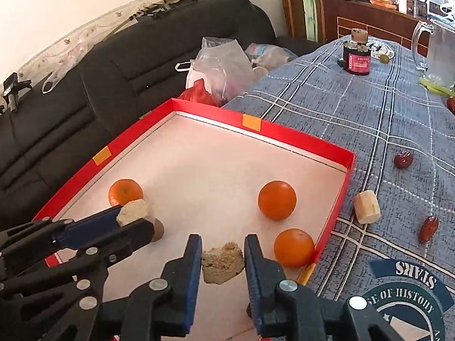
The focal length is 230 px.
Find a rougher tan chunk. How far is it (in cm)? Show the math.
Location: (222, 262)
Opposite edges: (220, 246), (225, 282)
Span in pixels = sqrt((225 - 220)^2 + (282 - 246)^2) = 36 px
Actual span ≈ 1.9 cm
Distance from the camera = focal length * actual span / span in pixels = 230 * 1.9 / 36 = 12.1 cm
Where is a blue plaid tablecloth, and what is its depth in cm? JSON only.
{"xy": [392, 116], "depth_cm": 26.2}
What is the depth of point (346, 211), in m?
0.195
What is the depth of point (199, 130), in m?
0.302
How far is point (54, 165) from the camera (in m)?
0.820
